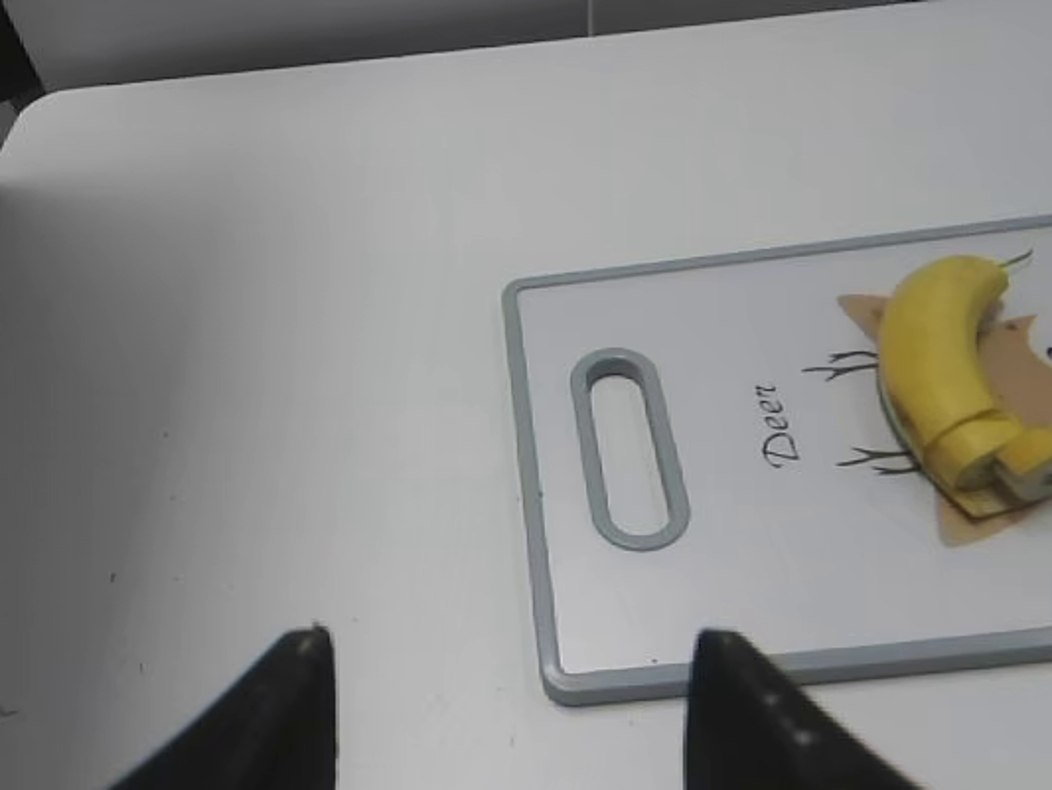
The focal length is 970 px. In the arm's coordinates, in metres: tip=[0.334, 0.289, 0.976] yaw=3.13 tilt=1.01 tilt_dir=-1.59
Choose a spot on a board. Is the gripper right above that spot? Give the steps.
Board: at (802, 615)
Going straight down, the gripper lands: below the picture
Gap right in the picture: about 0.116 m
Gap up in the picture: about 0.122 m
Picture right, in the arm's axes = (cos(yaw), sin(yaw)) = (cos(3.13), sin(3.13)) = (-1.000, 0.012)
Picture up, in the arm's axes = (-sin(yaw), cos(yaw)) = (-0.012, -1.000)
Move = gap right * picture right + gap up * picture up = 0.116 * (-1.000, 0.012) + 0.122 * (-0.012, -1.000) = (-0.117, -0.121) m
New position = tip + move = (0.334, 0.289) + (-0.117, -0.121) = (0.217, 0.168) m
Length of the move = sqrt((-0.117)^2 + (-0.121)^2) = 0.168 m
Lined up (within 0.02 m)? 0.168 >= 0.02, so no
